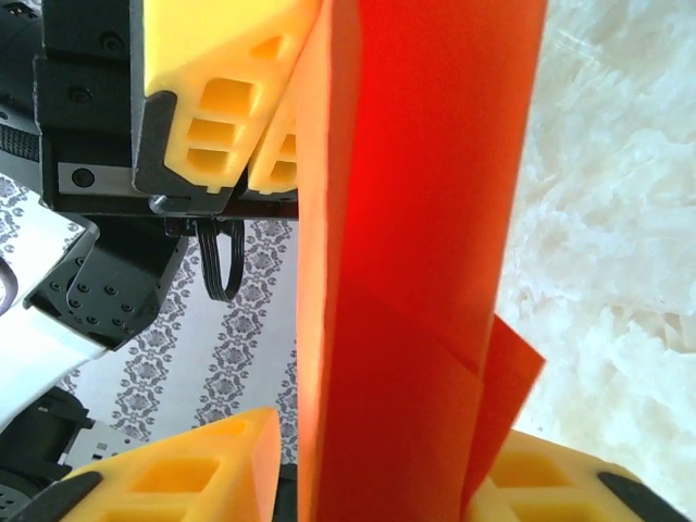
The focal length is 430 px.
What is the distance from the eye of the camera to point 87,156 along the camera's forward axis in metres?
0.12

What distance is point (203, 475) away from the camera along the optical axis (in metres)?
0.07

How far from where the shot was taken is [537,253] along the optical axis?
36.0 centimetres

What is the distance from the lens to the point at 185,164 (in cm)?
8.9

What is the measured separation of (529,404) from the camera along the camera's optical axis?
0.32m

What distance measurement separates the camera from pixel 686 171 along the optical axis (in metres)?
0.25

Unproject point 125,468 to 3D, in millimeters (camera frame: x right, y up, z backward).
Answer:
(-34, -31, -65)

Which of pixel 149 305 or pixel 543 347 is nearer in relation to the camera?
pixel 149 305

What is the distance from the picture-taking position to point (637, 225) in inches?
10.83

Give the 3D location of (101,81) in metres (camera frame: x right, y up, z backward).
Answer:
(-0.069, 0.051, -0.118)

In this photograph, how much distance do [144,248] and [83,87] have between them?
0.382 ft

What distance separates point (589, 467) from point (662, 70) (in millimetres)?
331

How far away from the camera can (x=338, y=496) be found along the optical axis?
5.6 centimetres

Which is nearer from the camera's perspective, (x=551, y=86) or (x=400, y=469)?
(x=400, y=469)

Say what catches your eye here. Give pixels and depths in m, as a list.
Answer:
- folded paper (413, 271): 0.053 m

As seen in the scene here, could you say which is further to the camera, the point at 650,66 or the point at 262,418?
the point at 650,66

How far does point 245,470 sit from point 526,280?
34.3cm
